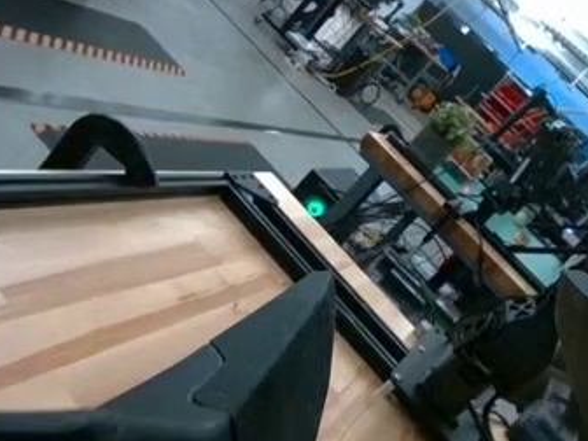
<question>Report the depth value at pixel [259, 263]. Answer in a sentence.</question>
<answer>The camera is separated from pixel [259, 263] by 683 millimetres.</answer>
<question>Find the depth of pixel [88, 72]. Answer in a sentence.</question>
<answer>From where the picture was taken, pixel [88, 72] is about 2855 millimetres away.</answer>
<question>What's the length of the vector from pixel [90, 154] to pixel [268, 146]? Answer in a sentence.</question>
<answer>The vector from pixel [90, 154] to pixel [268, 146] has a length of 3097 millimetres.</answer>
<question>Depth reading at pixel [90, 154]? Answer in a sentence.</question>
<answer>The distance from the camera to pixel [90, 154] is 615 millimetres.</answer>
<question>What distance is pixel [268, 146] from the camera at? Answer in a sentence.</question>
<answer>Pixel [268, 146] has a depth from the camera of 3684 millimetres.</answer>
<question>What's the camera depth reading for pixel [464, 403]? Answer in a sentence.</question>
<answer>Pixel [464, 403] has a depth from the camera of 614 millimetres.</answer>
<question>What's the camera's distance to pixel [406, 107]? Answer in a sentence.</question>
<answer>From the viewpoint of this photo, pixel [406, 107] is 5422 millimetres away.</answer>
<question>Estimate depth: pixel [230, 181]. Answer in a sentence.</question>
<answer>Seen from the camera, pixel [230, 181] lies at a depth of 750 millimetres.</answer>
